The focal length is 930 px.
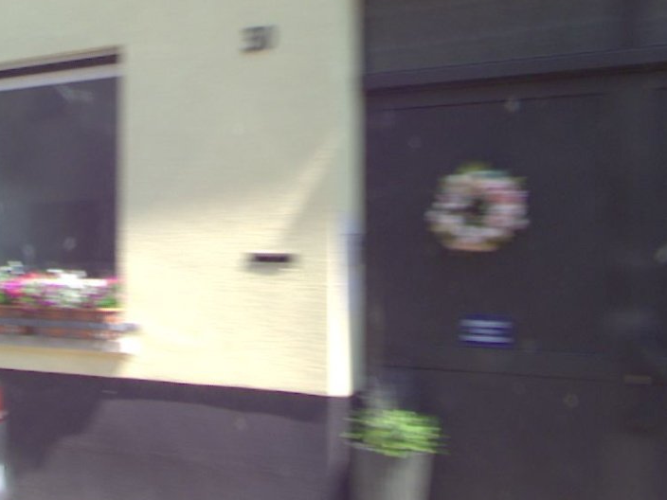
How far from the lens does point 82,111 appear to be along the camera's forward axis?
22.9 ft

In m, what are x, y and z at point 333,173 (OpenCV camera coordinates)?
(-0.01, -0.35, 4.55)

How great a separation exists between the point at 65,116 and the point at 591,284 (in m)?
4.14

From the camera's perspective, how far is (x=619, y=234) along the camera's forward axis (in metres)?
4.36

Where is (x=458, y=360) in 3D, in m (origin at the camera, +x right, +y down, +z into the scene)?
(0.57, 0.50, 4.56)

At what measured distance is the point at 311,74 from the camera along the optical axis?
15.1 ft

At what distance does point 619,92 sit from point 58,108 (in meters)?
3.88

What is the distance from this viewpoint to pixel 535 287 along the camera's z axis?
4469 millimetres

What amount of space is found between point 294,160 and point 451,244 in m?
0.84

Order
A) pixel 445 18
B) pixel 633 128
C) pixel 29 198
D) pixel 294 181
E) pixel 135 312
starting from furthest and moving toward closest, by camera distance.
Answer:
pixel 29 198 > pixel 445 18 > pixel 135 312 > pixel 294 181 > pixel 633 128

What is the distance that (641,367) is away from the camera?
4.32 meters

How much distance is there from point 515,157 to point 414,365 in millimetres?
1046

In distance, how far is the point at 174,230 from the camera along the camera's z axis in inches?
193

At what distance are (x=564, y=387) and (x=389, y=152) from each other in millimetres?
1319

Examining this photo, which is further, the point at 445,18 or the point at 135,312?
the point at 445,18

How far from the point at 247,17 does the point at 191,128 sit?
2.04 ft

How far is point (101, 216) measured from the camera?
7.27m

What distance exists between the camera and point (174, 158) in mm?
4903

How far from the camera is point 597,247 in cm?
436

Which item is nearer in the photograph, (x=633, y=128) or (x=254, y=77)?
(x=633, y=128)

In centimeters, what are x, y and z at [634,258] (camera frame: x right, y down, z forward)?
(127, 3, 433)

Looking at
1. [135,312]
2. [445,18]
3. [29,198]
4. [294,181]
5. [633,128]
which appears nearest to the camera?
[633,128]
